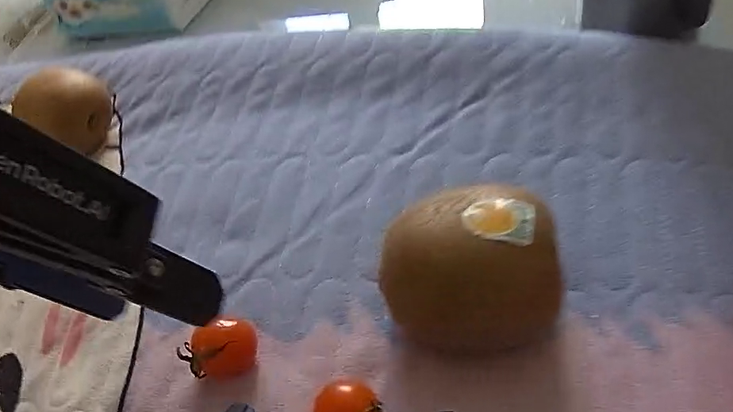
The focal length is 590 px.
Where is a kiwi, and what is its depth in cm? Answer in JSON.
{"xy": [460, 288], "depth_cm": 18.4}
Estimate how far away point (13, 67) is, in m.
0.376
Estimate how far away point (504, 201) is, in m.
0.189
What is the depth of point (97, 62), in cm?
35.0
